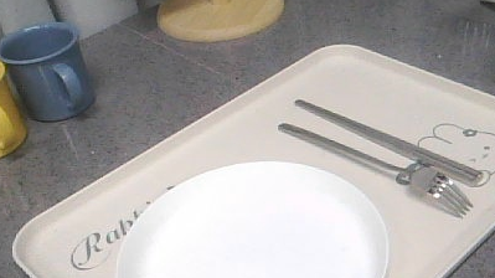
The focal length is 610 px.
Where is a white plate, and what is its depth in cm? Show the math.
Position in the image: (256, 260)
Edge pixels: (118, 265), (386, 265)
Apparent size = 386 - 118 = 268 px
Actual size: about 18.3 cm
Depth = focal length * actual size / apparent size = 610 * 18.3 / 268 = 41.7 cm
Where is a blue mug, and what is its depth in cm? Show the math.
Position in the image: (41, 55)
Edge pixels: (33, 26), (58, 120)
Apparent size = sqrt((58 - 33)^2 + (120 - 26)^2) = 97 px
Actual size: about 9.1 cm
Depth = focal length * actual size / apparent size = 610 * 9.1 / 97 = 57.2 cm
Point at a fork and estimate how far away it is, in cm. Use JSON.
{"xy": [432, 185], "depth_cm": 45.3}
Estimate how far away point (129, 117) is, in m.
0.580
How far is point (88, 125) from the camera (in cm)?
57.6
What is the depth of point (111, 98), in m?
0.607
